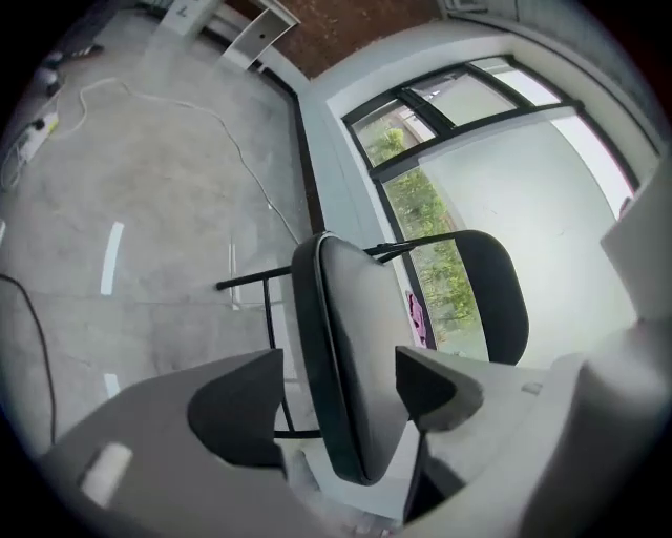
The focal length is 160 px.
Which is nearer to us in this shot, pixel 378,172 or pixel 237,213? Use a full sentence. For pixel 378,172 versus pixel 237,213, closer to the camera is pixel 237,213.
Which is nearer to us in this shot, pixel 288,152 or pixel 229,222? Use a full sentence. For pixel 288,152 versus pixel 229,222, closer to the camera is pixel 229,222.
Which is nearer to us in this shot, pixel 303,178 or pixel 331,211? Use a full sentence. For pixel 303,178 versus pixel 331,211, closer to the camera is pixel 331,211.
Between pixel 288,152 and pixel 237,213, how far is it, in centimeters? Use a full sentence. Going straight from pixel 237,213 to pixel 288,152 covers 76.9 centimetres.
